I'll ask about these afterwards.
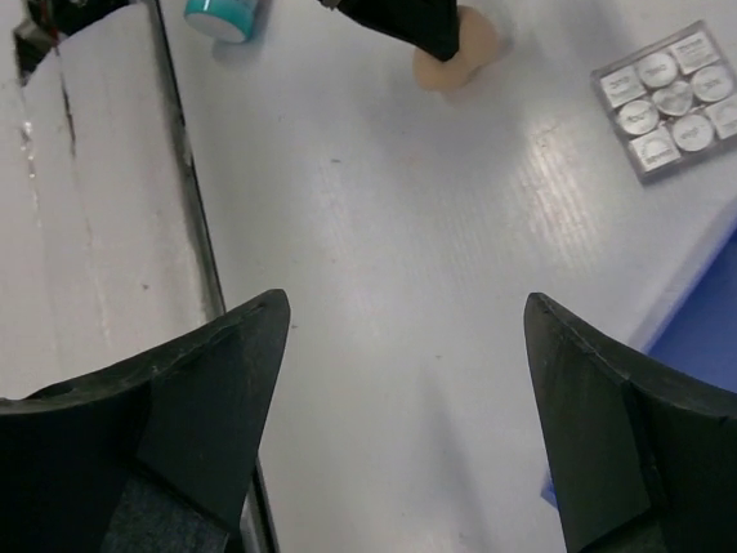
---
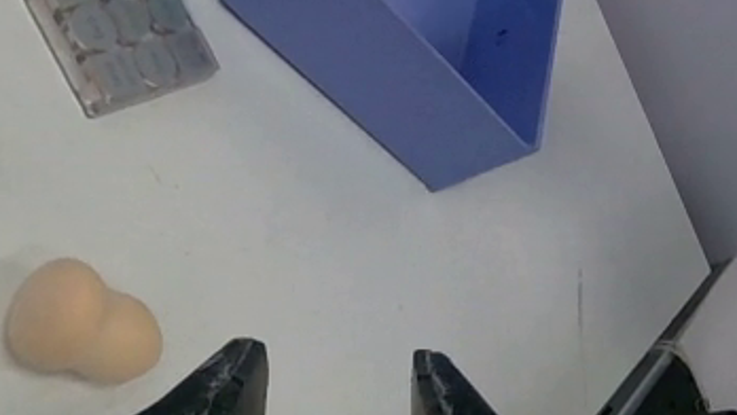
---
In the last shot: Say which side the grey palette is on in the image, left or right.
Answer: Left.
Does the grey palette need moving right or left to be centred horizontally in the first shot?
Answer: Left.
